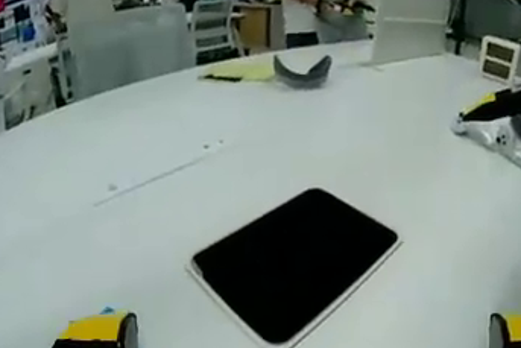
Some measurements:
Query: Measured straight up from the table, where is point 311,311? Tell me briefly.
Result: It's 0.0 cm up.
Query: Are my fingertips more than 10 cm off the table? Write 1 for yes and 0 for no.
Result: 1
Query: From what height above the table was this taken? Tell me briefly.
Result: It's 29.5 cm up.
